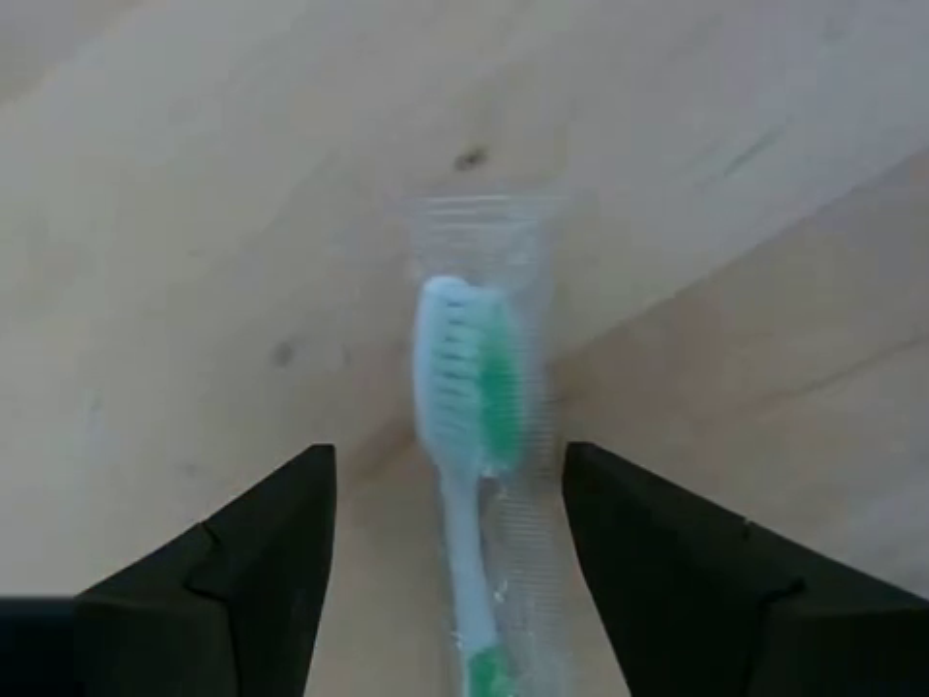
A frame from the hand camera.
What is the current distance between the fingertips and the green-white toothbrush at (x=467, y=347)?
2.1 centimeters

